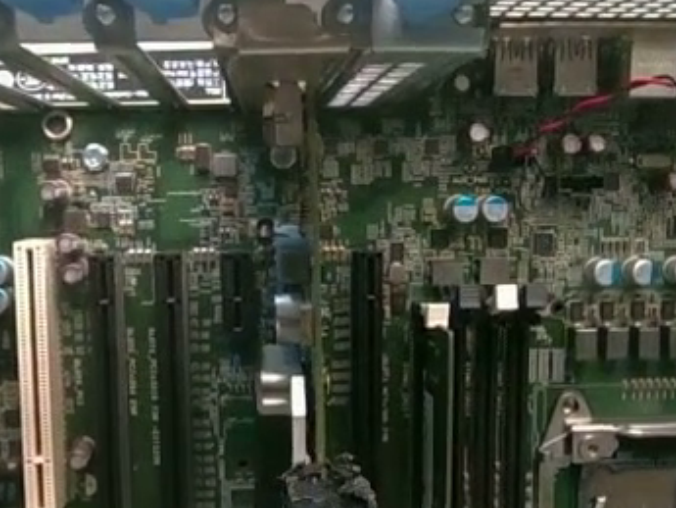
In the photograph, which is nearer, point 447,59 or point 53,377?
point 447,59

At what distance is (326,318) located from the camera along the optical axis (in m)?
0.247

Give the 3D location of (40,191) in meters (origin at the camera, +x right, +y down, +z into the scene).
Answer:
(-0.092, -0.019, 0.234)

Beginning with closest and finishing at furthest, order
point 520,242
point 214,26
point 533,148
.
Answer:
point 214,26 < point 533,148 < point 520,242

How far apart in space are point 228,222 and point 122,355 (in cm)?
5.4

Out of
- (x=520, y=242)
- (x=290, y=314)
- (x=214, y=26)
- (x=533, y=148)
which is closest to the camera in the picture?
(x=214, y=26)

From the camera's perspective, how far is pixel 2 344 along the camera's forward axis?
0.235 metres

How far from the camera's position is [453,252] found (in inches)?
9.82

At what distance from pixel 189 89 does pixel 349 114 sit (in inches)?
2.02

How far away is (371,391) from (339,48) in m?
0.139

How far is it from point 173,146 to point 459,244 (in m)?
0.096

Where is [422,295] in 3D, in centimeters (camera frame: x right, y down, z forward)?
(2.7, 1.3, 25.0)

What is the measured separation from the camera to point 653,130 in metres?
0.252

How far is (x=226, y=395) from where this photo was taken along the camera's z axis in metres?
0.246

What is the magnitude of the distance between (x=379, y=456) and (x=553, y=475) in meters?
0.059

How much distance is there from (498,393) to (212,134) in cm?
12.3

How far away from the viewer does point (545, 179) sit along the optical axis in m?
0.250

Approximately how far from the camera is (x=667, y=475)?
0.261m

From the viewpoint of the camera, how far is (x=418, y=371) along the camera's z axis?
0.817ft

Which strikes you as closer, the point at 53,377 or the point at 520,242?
the point at 53,377

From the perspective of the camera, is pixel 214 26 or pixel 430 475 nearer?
pixel 214 26

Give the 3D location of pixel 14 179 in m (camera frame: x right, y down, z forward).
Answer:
(-0.101, -0.023, 0.234)

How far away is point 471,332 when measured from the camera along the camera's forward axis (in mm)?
247
